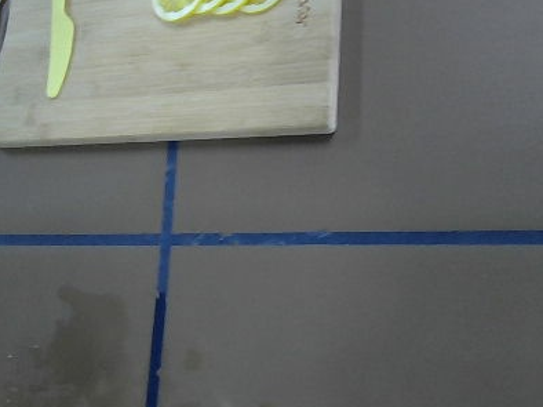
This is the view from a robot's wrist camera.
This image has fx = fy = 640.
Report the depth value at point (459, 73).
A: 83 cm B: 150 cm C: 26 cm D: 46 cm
D
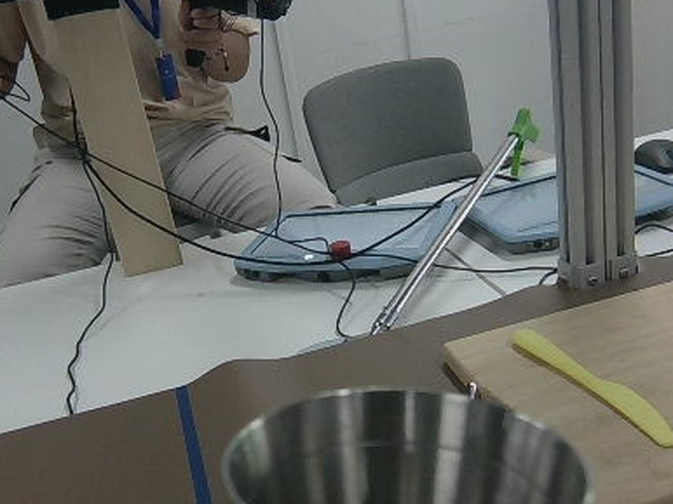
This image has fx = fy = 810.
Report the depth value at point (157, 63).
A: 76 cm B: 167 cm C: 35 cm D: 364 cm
B
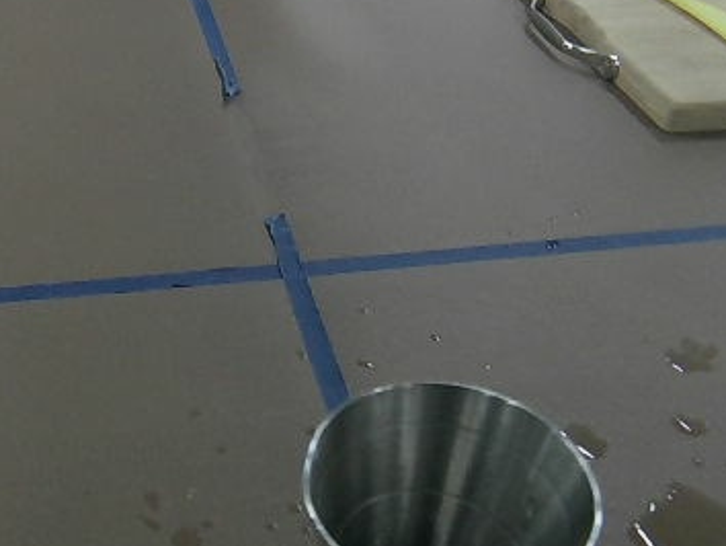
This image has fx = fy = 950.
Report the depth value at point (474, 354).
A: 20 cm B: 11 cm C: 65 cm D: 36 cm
D
